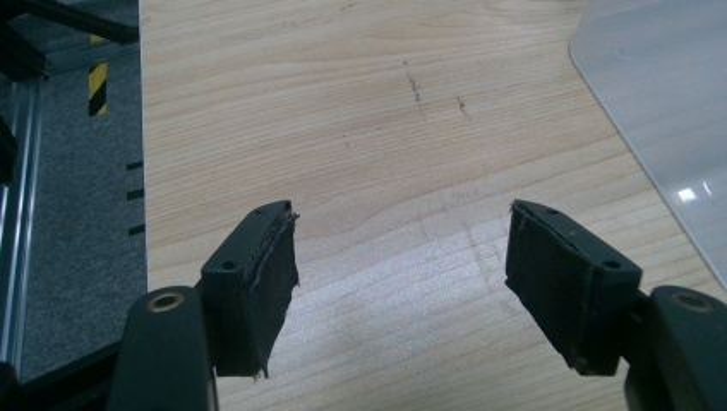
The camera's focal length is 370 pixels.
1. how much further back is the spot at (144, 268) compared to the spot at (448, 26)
approximately 596 mm
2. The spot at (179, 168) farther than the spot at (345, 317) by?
approximately 36 mm
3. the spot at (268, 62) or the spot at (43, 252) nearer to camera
the spot at (268, 62)
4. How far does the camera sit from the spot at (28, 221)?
approximately 887 mm
